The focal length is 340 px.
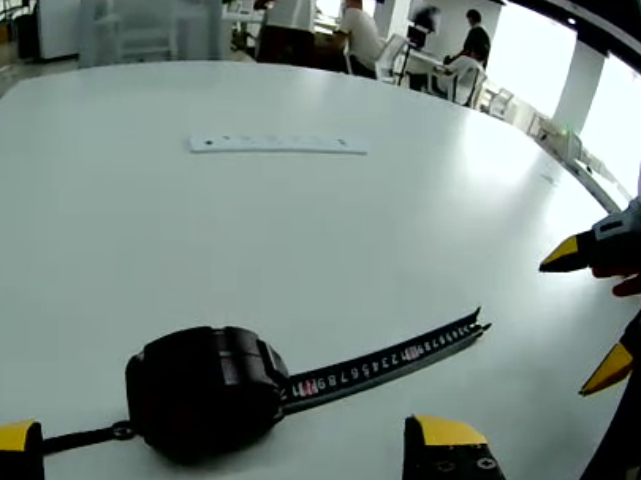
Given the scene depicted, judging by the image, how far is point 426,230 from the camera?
425 millimetres

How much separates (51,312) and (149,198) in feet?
0.550

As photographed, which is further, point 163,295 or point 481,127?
point 481,127

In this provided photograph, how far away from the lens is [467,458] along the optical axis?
79 mm

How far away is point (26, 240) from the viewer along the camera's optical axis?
0.232 meters

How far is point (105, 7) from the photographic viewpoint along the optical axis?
0.699m

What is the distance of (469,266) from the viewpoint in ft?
1.300

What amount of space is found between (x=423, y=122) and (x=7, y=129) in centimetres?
93.5

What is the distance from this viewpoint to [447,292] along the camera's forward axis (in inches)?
13.61

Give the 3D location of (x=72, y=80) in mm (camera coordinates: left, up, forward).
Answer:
(566, 409, 581)

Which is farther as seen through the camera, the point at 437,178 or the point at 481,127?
the point at 481,127

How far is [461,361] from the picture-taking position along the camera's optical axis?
280 mm

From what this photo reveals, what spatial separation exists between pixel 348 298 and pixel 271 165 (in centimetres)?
22.3

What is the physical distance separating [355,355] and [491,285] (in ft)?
0.759

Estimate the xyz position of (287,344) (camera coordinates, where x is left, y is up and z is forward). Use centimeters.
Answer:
(2.3, -7.8, 24.5)

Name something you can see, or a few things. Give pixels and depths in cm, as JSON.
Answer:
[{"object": "black strap", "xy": [83, 438], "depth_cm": 14.1}, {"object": "black tape measure", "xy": [204, 388], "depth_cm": 12.7}]

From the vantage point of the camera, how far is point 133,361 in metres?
0.137
